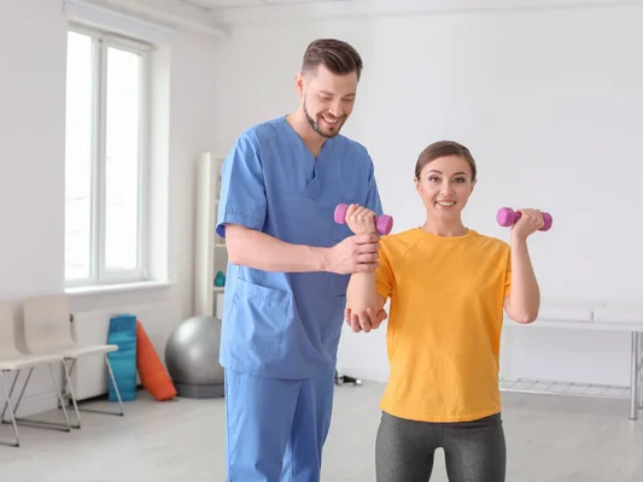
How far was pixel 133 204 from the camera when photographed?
255 inches

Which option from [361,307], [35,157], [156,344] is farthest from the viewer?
[156,344]

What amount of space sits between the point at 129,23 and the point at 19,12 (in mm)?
1013

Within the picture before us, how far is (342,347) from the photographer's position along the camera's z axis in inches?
265

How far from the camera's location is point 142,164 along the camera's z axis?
6510 mm

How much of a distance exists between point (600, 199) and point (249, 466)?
434 cm

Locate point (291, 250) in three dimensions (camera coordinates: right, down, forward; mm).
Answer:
(-64, 19, 2052)

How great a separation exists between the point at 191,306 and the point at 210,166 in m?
1.01

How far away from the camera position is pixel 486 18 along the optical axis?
627cm

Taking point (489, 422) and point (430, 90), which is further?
point (430, 90)

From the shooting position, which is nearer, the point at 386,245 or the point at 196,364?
the point at 386,245

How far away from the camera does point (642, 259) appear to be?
5.95 metres

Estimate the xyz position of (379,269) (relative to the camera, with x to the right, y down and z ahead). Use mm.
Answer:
(120, 59, 2004)

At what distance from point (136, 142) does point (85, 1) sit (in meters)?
1.17

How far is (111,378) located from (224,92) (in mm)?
2460

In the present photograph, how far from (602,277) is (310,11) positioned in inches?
105

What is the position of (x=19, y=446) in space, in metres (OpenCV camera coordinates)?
(-1.42, 0.97, 4.53)

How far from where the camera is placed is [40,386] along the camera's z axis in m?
5.29

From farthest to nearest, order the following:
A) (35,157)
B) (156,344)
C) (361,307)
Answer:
(156,344) → (35,157) → (361,307)

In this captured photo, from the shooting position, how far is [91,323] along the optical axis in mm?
5611

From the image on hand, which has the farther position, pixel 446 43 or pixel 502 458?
pixel 446 43

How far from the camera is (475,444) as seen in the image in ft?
6.31

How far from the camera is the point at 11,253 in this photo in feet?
16.7
